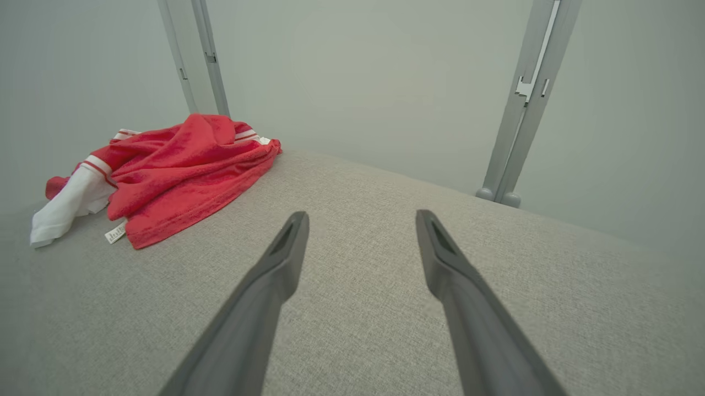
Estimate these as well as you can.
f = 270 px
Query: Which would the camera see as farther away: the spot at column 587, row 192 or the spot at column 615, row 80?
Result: the spot at column 587, row 192
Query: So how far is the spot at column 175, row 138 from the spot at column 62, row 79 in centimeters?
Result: 58 centimetres
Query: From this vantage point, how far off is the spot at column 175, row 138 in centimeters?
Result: 36 centimetres
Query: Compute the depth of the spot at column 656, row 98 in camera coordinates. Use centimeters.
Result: 44 centimetres
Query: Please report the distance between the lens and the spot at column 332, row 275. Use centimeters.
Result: 26 centimetres
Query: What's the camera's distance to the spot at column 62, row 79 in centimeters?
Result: 62 centimetres
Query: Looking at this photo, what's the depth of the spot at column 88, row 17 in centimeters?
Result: 63 centimetres
